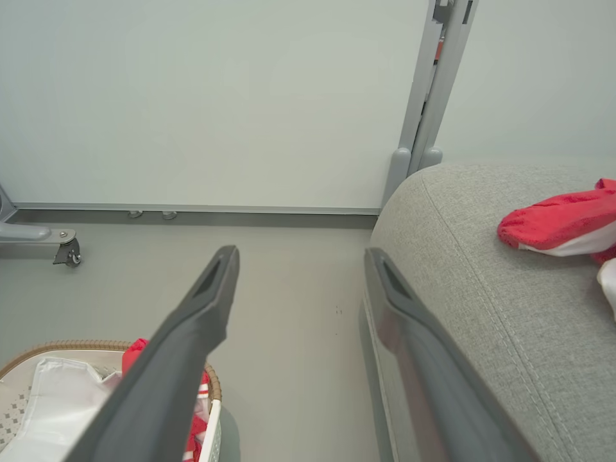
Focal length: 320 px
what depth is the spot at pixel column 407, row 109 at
62.6 centimetres
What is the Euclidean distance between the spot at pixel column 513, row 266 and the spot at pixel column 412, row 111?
45.0 centimetres
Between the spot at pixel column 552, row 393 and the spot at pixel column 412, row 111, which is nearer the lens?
The spot at pixel column 552, row 393
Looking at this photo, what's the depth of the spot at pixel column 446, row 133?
66.1 centimetres
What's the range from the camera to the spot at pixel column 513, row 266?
26.9 centimetres
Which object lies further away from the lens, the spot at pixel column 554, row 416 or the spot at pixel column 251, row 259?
The spot at pixel column 251, row 259
